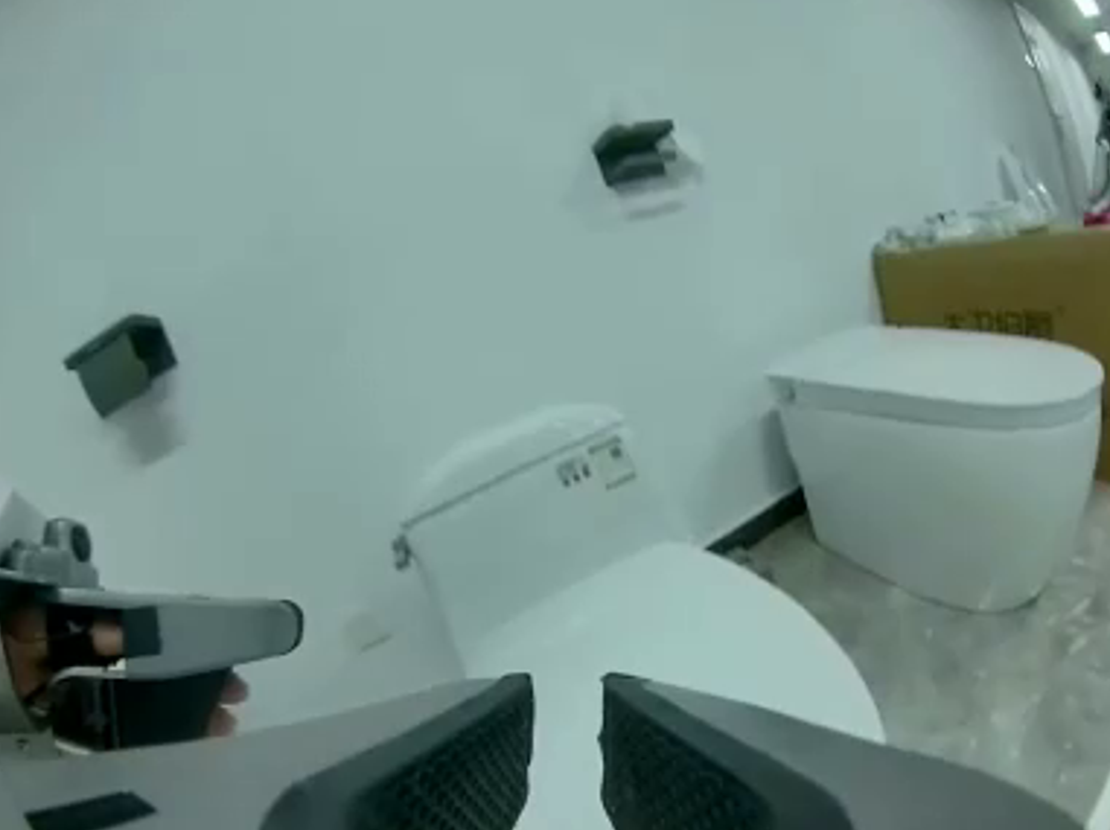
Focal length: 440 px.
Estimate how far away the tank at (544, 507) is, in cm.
63.6
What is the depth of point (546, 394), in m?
0.933
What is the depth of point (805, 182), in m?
1.076
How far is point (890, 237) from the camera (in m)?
1.209
